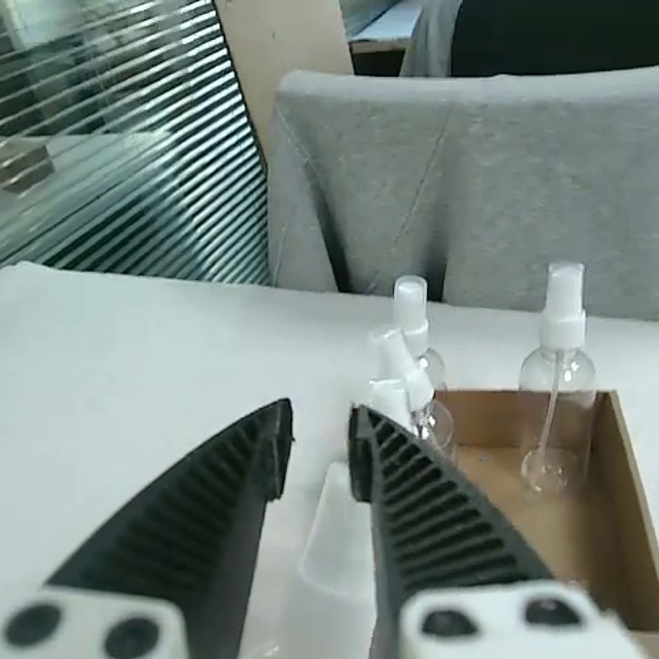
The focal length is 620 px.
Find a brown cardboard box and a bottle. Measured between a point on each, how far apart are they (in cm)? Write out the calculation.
Brown cardboard box: at (592, 534), depth ≈ 35.6 cm
Bottle: at (559, 391), depth ≈ 34.2 cm
Difference in the image plane ≈ 8.6 cm
Depth difference = 35.6 - 34.2 = 1.4 cm
Distance = √(difference in the image plane² + depth difference²) = √(8.6² + 1.4²) = 8.7 cm
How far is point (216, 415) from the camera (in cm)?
50.9
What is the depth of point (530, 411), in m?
0.357
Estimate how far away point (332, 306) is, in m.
0.612
